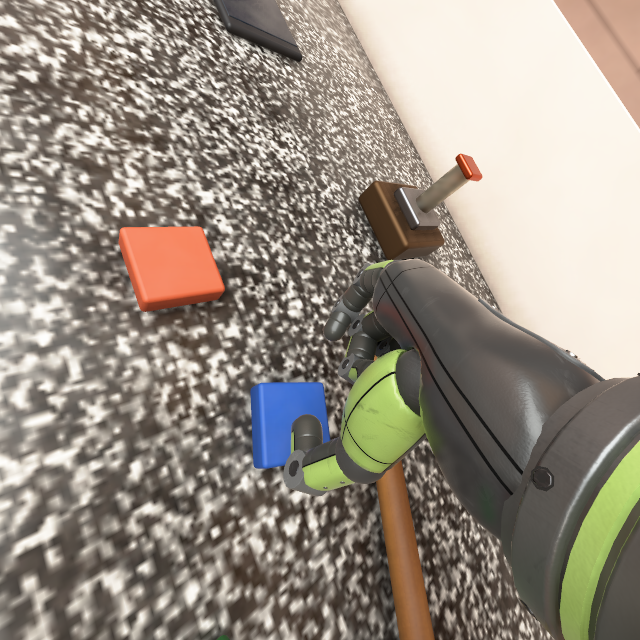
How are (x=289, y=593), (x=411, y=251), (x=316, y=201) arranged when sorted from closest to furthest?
(x=289, y=593), (x=316, y=201), (x=411, y=251)

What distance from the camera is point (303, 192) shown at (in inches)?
12.84

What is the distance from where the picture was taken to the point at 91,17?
0.841ft

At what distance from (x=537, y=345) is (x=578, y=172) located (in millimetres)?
456

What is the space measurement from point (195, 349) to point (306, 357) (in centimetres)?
8.6

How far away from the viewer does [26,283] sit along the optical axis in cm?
16.7

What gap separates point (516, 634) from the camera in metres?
0.268

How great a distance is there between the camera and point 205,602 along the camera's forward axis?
6.31 inches

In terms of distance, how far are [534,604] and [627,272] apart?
47.3cm

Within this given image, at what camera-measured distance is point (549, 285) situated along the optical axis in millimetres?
436

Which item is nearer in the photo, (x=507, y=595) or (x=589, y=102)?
(x=507, y=595)

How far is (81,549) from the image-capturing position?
0.468 ft

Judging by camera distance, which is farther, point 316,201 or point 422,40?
point 422,40

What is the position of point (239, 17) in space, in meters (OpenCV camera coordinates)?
(-0.094, -0.351, 0.361)

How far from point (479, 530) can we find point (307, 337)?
242 millimetres

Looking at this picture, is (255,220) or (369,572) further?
(255,220)

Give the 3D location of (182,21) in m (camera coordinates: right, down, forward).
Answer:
(-0.141, -0.306, 0.319)

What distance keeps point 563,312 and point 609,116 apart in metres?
0.237

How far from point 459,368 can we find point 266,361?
170mm

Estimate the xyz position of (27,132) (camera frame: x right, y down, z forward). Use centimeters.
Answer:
(-18.4, -11.8, 19.6)

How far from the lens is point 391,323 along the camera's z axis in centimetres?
11.7

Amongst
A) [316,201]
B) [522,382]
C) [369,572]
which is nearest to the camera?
[522,382]

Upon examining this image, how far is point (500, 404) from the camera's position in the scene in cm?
6.9
